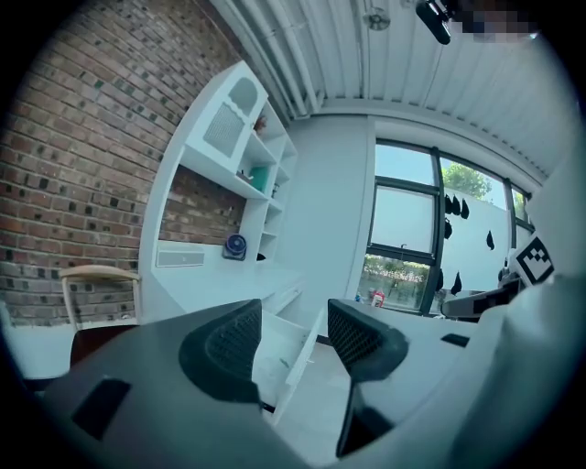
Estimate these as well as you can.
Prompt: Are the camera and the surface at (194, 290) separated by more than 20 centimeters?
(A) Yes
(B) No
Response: A

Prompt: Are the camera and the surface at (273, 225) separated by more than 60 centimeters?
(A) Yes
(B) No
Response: A

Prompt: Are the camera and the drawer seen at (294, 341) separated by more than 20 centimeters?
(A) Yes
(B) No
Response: A

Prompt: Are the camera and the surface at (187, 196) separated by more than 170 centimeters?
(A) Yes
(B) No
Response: B

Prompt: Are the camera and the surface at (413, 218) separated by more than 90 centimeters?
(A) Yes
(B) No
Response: A

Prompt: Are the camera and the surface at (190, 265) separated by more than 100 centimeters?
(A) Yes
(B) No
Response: B

